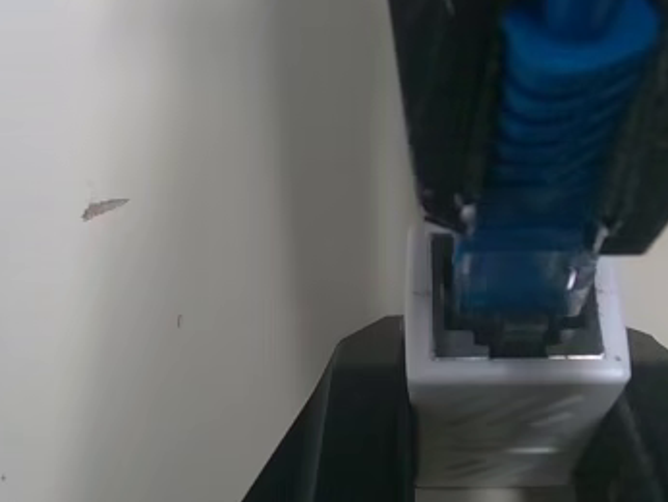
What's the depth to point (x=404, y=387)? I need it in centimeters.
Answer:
7.4 cm.
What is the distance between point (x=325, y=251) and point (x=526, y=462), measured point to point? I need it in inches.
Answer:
1.7 in.
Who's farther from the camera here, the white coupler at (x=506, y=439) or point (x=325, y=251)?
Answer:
Point (x=325, y=251).
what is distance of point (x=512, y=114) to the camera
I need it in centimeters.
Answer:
5.3 cm.
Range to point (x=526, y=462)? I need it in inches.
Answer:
3.2 in.
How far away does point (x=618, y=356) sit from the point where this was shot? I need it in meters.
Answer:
0.068 m.
